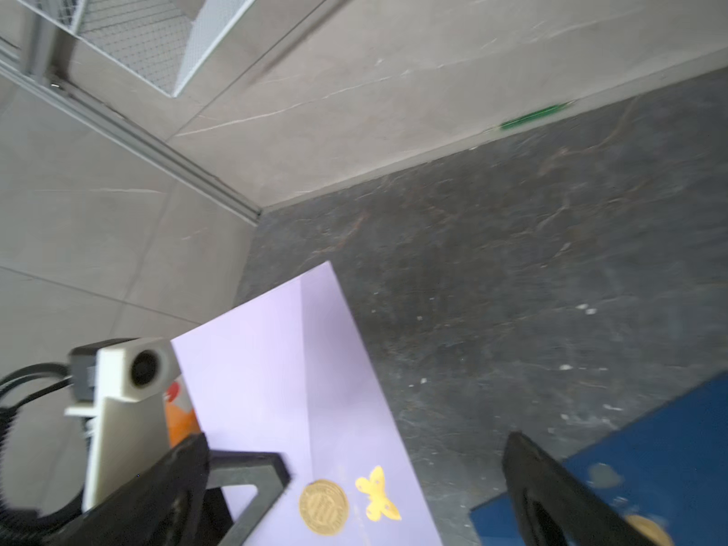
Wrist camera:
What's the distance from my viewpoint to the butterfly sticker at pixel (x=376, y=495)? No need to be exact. ~14 centimetres
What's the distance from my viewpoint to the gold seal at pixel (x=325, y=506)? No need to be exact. ~15 centimetres
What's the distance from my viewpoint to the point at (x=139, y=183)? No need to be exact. ~60 centimetres
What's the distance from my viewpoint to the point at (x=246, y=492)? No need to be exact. ~16 centimetres
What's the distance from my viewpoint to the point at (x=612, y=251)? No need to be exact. ~28 centimetres
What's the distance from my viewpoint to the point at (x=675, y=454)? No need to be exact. ~22 centimetres
